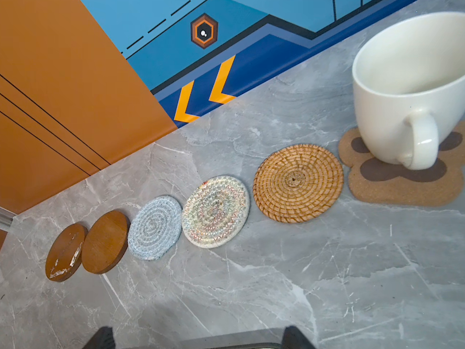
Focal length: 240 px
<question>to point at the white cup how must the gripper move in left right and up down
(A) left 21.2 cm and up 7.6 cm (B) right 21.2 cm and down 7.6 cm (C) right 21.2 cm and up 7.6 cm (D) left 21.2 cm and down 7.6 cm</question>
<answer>(C) right 21.2 cm and up 7.6 cm</answer>
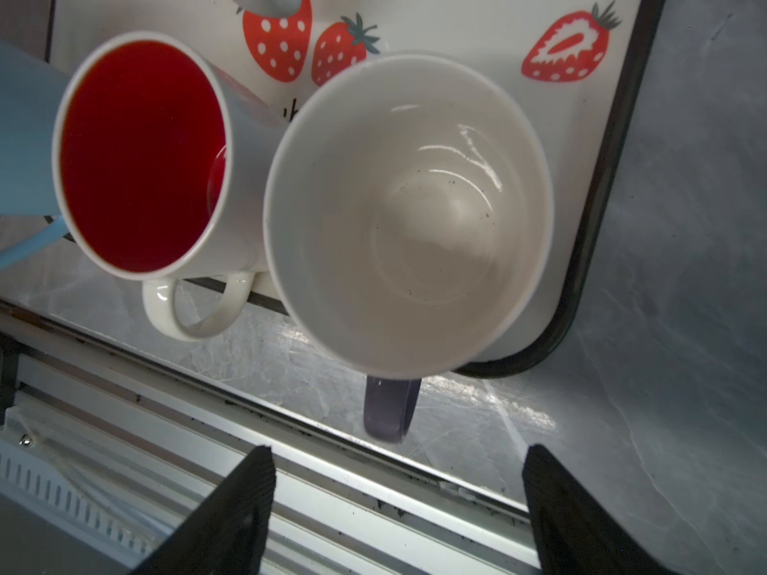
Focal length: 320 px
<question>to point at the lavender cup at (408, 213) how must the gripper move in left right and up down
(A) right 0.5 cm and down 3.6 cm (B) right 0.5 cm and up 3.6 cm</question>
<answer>(B) right 0.5 cm and up 3.6 cm</answer>
